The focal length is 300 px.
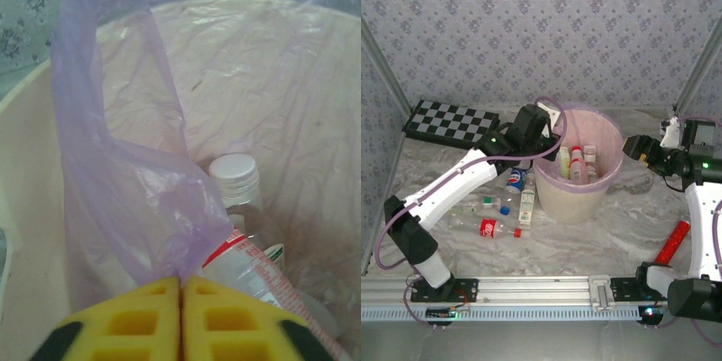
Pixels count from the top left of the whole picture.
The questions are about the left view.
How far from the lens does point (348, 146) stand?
0.210 m

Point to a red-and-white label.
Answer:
(254, 263)

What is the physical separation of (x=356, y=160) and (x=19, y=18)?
47.2cm

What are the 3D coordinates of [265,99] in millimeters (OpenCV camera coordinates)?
(59, -57, 206)

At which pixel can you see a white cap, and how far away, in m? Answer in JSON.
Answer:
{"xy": [236, 181], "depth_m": 0.232}

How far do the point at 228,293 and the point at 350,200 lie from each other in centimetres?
19.1

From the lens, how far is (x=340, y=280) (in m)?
0.246

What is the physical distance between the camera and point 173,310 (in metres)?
0.068

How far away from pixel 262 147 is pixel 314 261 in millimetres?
116

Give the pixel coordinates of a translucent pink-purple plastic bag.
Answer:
[120,189]

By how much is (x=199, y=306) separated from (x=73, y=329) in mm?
28

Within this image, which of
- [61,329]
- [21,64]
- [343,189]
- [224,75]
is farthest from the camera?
[21,64]

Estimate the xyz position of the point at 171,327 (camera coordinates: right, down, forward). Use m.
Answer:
(-0.002, 0.031, 0.061)

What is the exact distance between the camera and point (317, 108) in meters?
0.204

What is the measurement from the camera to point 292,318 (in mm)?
65

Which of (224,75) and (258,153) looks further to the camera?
(258,153)

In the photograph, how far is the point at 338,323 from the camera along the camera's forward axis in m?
0.233

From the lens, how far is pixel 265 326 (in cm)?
6.1

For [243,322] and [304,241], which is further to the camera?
[304,241]

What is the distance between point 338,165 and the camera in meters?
0.221
